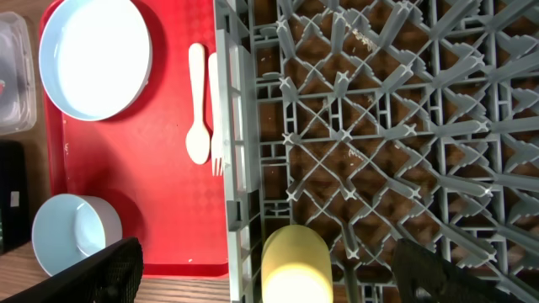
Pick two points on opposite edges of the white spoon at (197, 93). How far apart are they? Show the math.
Actual size ≈ 15.9 cm
Endpoints: (197, 43), (197, 163)
Size in pixels = 163 - 43 = 120 px
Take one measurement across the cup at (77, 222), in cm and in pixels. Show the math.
Actual size ≈ 11.4 cm
Endpoints: (33, 247), (110, 205)
Size in pixels = sqrt((110 - 33)^2 + (247 - 205)^2) = 88 px
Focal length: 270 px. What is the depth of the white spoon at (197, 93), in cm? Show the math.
Distance = focal length * actual size / size in pixels = 270 * 15.9 / 120 = 35.8 cm
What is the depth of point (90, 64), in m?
0.401
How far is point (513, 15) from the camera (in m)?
0.263
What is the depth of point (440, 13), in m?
0.295
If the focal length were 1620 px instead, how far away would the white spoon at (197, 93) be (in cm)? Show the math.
Distance = focal length * actual size / size in pixels = 1620 * 15.9 / 120 = 214.7 cm
